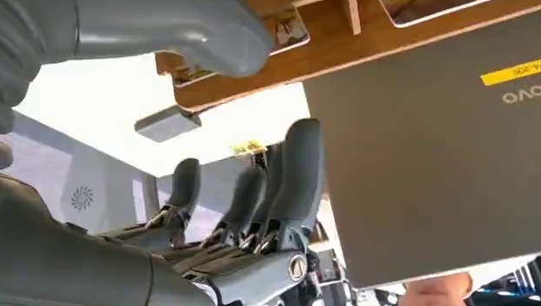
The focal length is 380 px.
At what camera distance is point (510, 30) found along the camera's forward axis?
1.075 feet

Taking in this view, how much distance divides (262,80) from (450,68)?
8.31 inches

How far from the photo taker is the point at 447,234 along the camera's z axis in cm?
25.0

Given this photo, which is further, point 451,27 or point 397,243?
point 397,243

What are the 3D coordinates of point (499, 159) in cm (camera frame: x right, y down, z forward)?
(16.4, 0.5, 26.9)

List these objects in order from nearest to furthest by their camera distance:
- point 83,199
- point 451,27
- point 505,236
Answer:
point 451,27 < point 505,236 < point 83,199

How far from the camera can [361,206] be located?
0.909ft

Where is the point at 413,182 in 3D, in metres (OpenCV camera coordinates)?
(0.105, 0.022, 0.277)

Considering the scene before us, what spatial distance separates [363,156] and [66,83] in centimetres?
29.9

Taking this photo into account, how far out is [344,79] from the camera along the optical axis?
0.347 metres

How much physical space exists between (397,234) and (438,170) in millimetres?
60

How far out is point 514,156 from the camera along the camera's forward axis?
0.267 meters

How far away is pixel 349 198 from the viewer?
0.283 m

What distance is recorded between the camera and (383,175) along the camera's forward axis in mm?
287

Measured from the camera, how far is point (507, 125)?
282mm

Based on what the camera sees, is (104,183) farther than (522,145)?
Yes

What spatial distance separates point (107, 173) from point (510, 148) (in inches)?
56.77

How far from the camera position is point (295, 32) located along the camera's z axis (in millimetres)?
146

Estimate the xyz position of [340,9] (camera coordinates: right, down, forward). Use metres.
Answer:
(0.035, -0.072, 0.194)

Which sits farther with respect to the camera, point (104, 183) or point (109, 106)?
point (104, 183)

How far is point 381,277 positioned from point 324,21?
0.164 metres

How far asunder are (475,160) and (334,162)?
10.3 cm

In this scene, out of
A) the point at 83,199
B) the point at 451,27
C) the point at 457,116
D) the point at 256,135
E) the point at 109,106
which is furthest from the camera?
the point at 83,199
